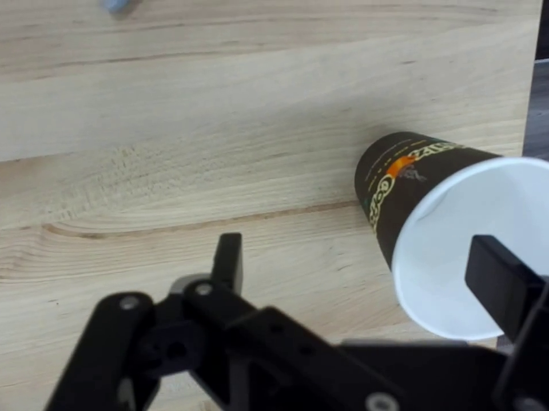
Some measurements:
How far off is the point at column 330, row 188 from whoever took this picture?
Answer:
10.9 inches
Based on this photo, what's the distance between the cup at column 458, row 228 and the point at column 37, row 252?
Answer:
10.5 inches
distance camera the cup at column 458, row 228
Answer:
10.3 inches
Which is the far one, the point at column 434, row 296 or the point at column 237, row 101?
Answer:
The point at column 237, row 101
depth from camera for the point at column 207, row 67
Answer:
9.4 inches
distance from camera to the point at column 403, row 103?
Answer:
10.2 inches
